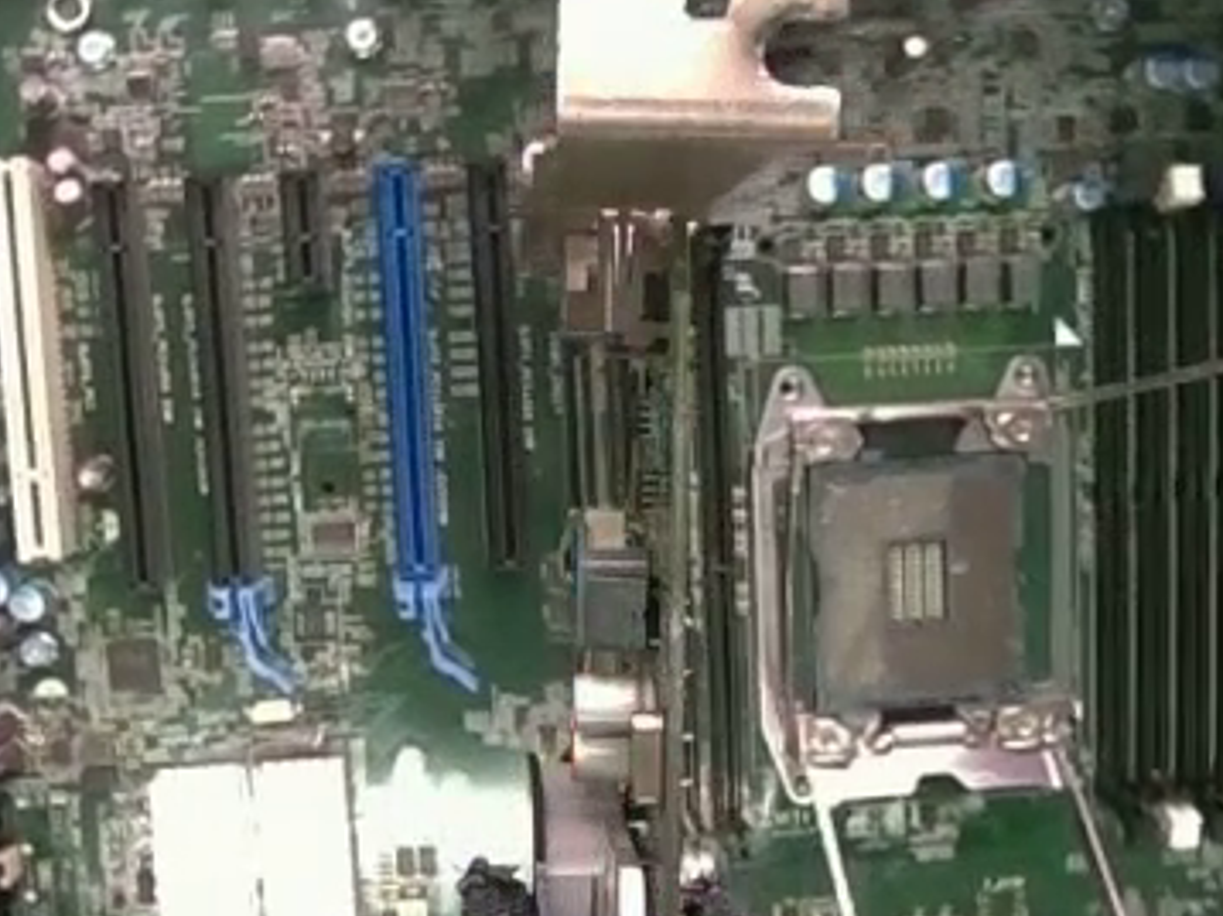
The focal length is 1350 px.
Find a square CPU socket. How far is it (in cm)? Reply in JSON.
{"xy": [913, 545], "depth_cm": 31.5}
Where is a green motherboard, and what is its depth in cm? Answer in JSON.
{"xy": [257, 733], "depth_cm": 30.8}
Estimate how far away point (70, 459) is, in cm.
29.8
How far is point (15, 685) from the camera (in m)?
0.305
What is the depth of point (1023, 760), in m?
0.312
